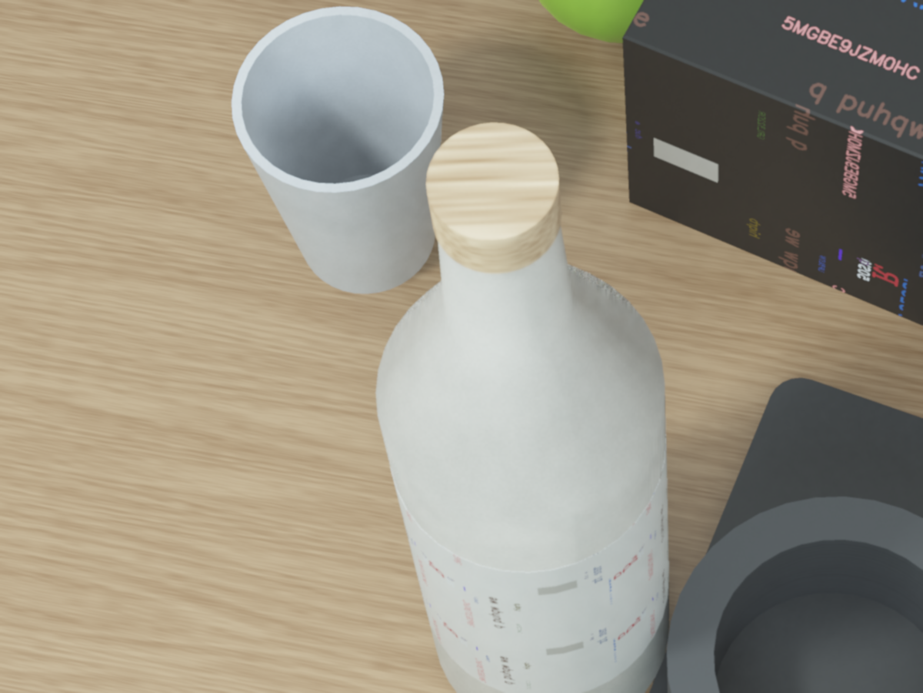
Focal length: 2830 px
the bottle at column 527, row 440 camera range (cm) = 70.8
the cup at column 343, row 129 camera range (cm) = 95.9
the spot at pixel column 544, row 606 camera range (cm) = 78.5
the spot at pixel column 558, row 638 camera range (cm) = 81.0
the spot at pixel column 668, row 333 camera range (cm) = 95.3
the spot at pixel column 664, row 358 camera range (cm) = 94.9
